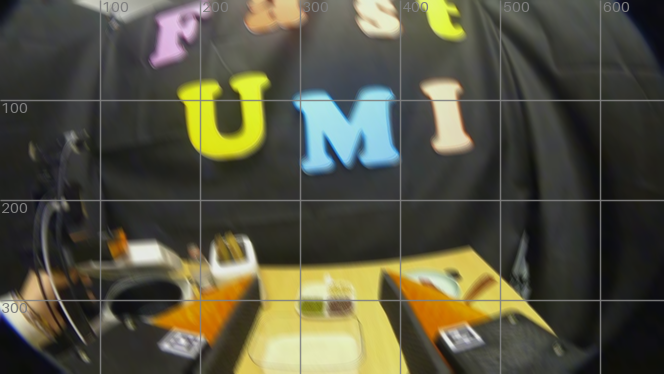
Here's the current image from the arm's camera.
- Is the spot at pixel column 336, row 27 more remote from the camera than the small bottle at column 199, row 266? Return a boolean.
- True
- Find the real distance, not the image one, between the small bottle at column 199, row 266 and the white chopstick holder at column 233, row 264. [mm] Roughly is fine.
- That's roughly 94 mm.
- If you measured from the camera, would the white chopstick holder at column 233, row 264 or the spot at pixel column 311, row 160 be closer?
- The white chopstick holder at column 233, row 264.
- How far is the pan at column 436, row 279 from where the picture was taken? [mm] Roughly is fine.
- 646 mm from the camera.
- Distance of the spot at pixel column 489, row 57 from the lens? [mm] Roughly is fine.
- 789 mm, roughly.
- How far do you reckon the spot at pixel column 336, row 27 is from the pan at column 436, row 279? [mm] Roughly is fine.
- Roughly 1035 mm in a straight line.
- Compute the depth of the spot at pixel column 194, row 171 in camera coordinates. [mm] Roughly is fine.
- About 796 mm.
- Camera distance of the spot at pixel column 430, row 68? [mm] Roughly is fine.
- The depth is 809 mm.
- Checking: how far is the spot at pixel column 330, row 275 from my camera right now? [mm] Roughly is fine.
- Around 764 mm.
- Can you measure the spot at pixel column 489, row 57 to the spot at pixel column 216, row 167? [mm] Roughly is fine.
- That's roughly 1269 mm.
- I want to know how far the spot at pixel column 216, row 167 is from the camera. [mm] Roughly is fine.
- 806 mm, roughly.
